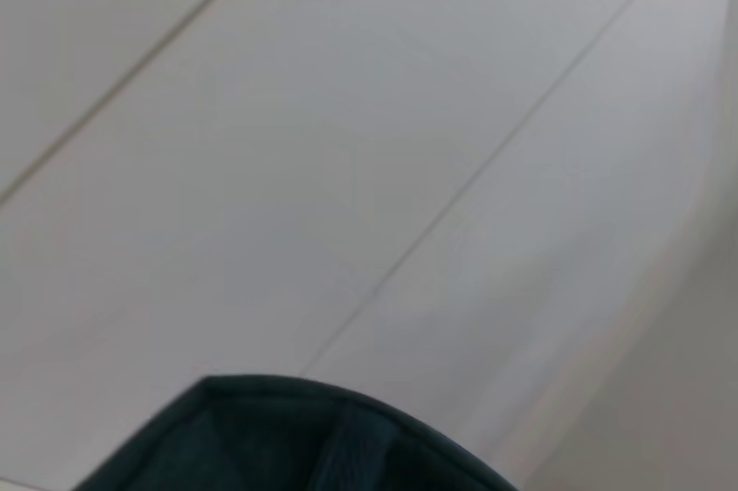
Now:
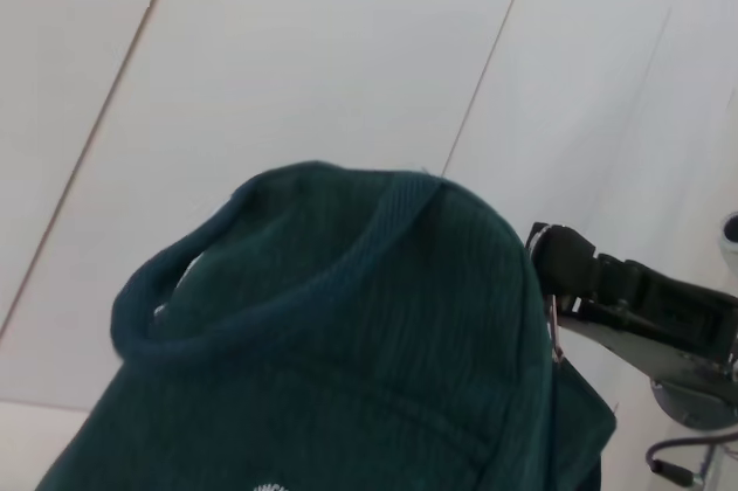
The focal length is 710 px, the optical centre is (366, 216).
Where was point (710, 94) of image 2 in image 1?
[629, 263]
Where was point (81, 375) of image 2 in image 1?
out of view
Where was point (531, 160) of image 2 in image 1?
[466, 288]
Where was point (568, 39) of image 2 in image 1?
[542, 186]
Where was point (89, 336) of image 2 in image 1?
out of view
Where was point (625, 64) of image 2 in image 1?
[576, 221]
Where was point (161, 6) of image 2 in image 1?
[185, 49]
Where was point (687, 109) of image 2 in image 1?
[606, 272]
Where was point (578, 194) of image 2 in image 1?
[491, 327]
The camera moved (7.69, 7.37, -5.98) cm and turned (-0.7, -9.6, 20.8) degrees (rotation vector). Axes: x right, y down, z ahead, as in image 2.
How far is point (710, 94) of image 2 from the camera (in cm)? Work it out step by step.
In image 1: (629, 263)
Lens distortion: small
Without the rotation = (629, 263) rotated by (0.7, 9.6, -20.8) degrees = (770, 131)
Disparity in x = 770 - 710 = 60 px
Pixels from centre = 770 - 366 = 404 px
Depth = (focal length * move right - pixels from centre * move ahead) / disparity = (710 * 7.69 - 404 * (-5.98)) / 60 = (5459.9 - (-2415.92)) / 60 = 7875.82 / 60 = 131.3 cm
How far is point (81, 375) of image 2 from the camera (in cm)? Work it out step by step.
In image 1: out of view, so can't triangulate
Estimated depth ~ 52.7 cm
